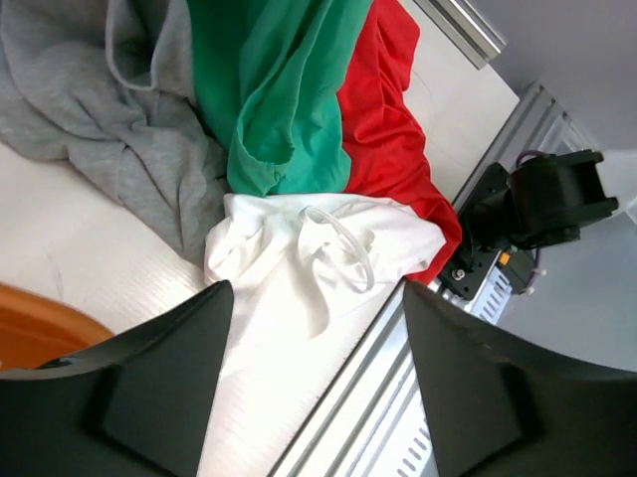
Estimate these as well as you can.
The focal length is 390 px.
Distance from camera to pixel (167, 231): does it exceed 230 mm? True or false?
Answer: true
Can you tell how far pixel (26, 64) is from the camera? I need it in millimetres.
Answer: The depth is 296 mm.
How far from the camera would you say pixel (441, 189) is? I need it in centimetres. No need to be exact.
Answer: Approximately 49 cm.
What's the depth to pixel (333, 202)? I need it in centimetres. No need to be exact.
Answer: Roughly 38 cm.
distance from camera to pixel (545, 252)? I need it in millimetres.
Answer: 534 mm from the camera.
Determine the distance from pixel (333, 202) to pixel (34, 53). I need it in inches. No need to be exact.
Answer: About 11 in, straight-line.
